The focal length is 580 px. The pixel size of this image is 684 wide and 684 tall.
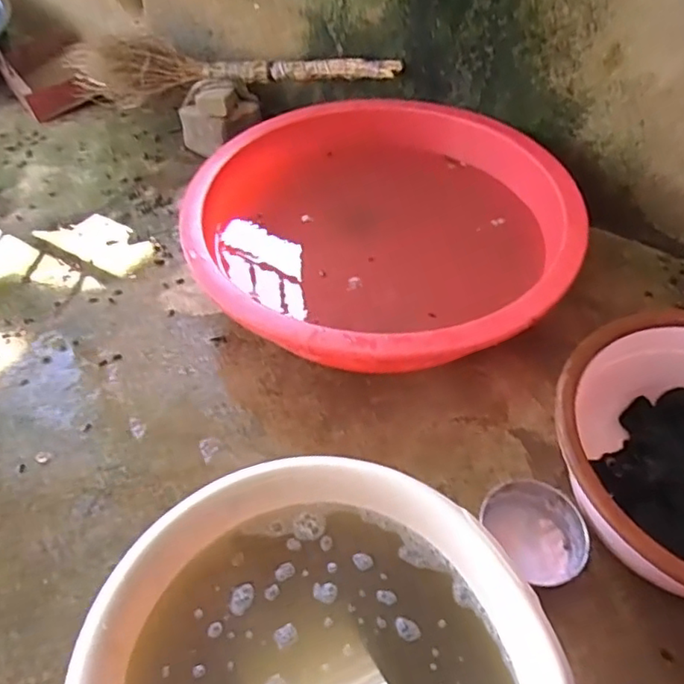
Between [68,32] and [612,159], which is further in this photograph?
[68,32]

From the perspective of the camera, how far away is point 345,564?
2.162 ft

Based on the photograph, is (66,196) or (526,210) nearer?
(526,210)

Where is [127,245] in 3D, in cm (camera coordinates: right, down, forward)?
(-44.4, -20.0, 120.6)

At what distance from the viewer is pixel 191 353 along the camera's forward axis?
1.014 meters

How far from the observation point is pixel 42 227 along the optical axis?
1.243 meters

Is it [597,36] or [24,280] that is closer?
[597,36]

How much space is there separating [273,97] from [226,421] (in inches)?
35.26

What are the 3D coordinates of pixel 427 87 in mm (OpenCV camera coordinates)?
(179, -529, 1218)

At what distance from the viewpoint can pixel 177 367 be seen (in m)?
0.991

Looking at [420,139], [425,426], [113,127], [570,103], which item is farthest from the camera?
[113,127]

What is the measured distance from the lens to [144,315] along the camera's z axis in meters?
1.076

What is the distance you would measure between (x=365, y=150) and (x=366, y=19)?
255mm

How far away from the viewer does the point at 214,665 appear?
23.30 inches

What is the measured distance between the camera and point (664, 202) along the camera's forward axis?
1.117 m

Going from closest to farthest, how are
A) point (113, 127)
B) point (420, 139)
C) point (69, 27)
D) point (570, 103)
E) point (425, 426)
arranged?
point (425, 426) < point (570, 103) < point (420, 139) < point (113, 127) < point (69, 27)

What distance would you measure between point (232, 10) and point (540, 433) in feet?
3.831

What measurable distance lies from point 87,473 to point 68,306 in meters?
0.378

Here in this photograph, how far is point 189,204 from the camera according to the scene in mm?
1026

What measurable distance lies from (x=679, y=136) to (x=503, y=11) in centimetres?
38.2

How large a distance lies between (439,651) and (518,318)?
0.457 meters

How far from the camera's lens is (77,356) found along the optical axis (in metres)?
1.005

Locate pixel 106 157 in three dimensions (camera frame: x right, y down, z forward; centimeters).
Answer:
(-56.3, -43.9, 139.6)
